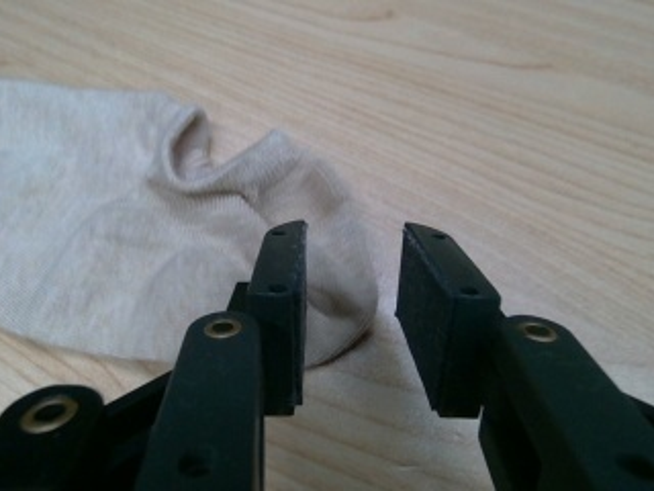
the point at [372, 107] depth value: 6.2 inches
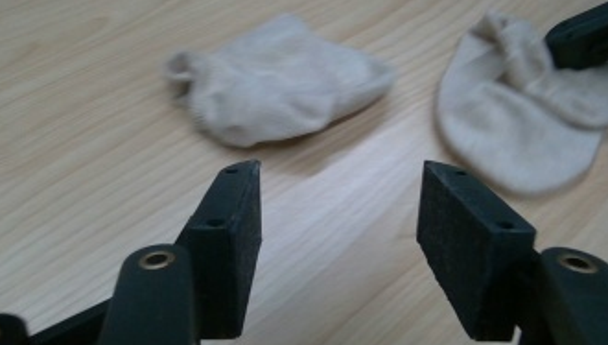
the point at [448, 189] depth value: 3.5 inches
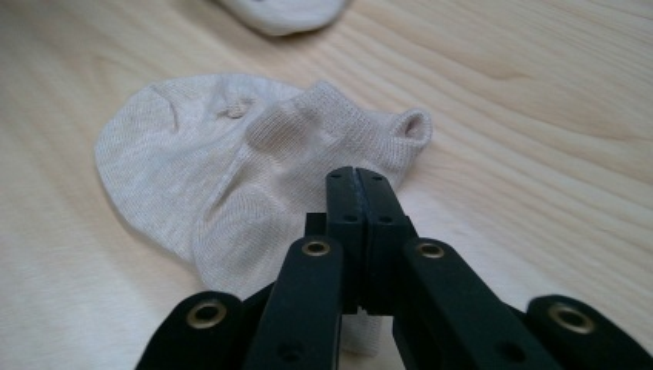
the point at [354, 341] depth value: 3.3 inches
